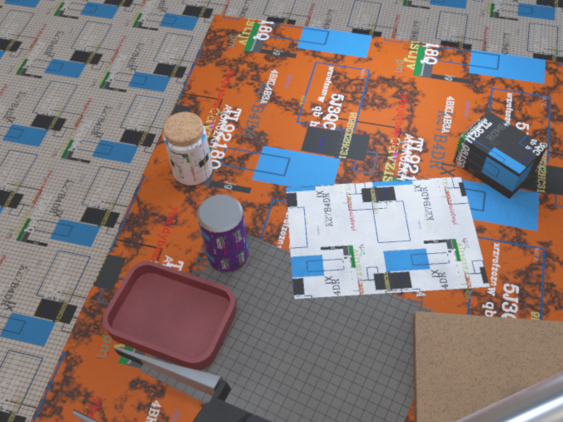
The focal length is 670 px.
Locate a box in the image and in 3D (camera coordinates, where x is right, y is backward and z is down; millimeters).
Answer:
(499, 154), at (347, -1076, -90)

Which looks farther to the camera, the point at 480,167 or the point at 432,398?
the point at 480,167

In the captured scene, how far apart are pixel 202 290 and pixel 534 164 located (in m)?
0.567

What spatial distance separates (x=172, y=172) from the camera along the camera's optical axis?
1147 millimetres

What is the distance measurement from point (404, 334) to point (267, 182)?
1.137 ft

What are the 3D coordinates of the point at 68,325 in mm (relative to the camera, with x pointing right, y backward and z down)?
(-573, -1806, 307)

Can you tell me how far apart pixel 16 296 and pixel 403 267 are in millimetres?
1243

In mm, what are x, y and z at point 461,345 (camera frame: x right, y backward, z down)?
(251, -937, 188)

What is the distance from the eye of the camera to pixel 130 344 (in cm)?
97.0

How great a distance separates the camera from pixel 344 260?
1.052 m

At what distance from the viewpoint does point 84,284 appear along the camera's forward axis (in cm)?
187.5

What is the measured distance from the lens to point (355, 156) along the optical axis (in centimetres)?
117.1

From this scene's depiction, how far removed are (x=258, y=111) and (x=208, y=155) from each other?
0.562ft

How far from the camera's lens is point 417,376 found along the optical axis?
0.914m

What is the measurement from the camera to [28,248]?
6.394 ft

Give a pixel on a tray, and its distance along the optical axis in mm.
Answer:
[171, 315], 1005 mm

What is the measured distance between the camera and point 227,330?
98.8 cm

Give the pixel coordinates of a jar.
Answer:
(187,148)

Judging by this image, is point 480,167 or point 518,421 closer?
point 518,421
